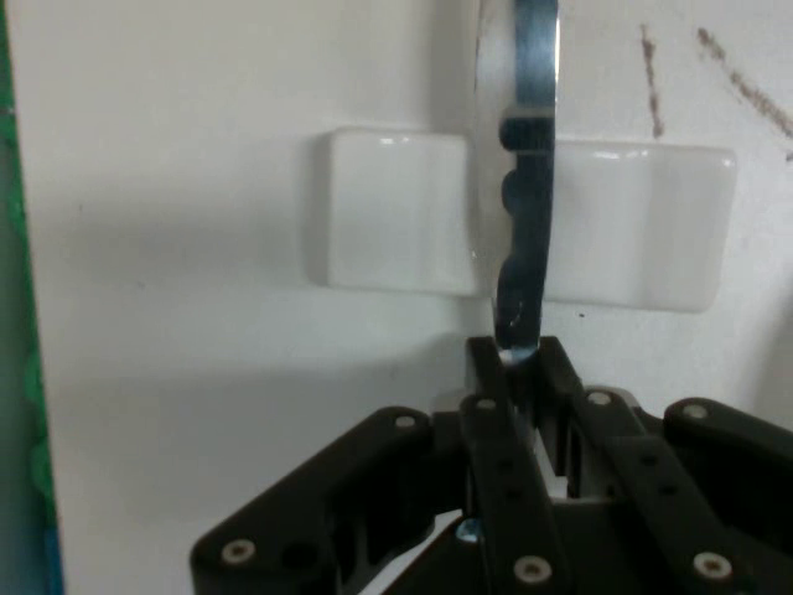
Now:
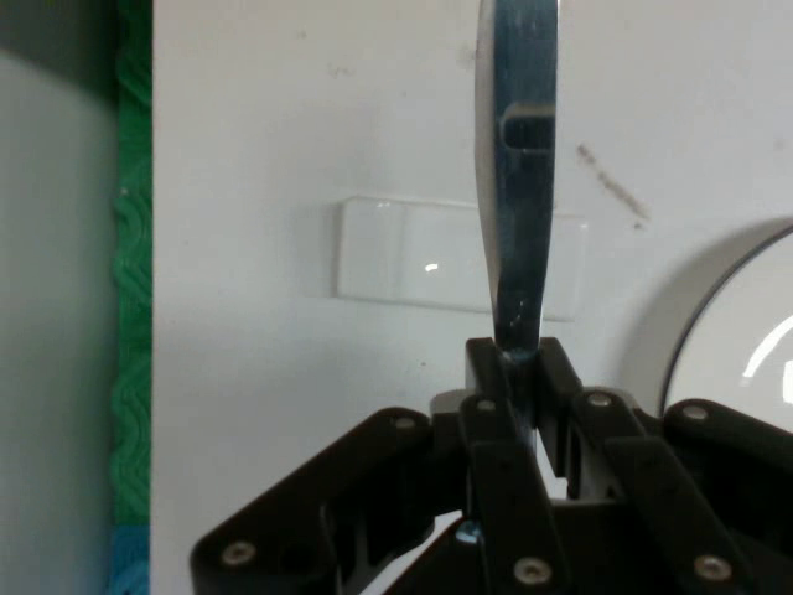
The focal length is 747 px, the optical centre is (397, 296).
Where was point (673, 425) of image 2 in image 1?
on the gripper
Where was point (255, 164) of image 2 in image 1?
[181, 76]
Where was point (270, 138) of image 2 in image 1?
[202, 31]
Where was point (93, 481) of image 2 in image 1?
[13, 485]
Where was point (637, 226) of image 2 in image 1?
[788, 157]
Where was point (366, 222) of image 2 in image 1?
[369, 169]
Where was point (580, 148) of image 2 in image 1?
[702, 32]
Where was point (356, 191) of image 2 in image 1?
[347, 116]
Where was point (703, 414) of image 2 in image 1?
on the gripper
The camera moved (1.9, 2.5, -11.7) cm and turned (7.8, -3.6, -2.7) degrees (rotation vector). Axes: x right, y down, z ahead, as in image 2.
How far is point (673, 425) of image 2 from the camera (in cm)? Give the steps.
Same point in image 1: it moves with the camera, so can't triangulate
Estimated depth ≈ 14.4 cm
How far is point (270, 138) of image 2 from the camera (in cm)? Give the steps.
Same point in image 1: (202, 31)
Lens distortion: small
With the camera's turn undone = (202, 31) rotated by (-7.8, 3.6, 2.7) degrees = (267, 136)
Parallax in x = 267 − 270 = -3 px, too small to triangulate
Estimated depth ≈ 33.4 cm
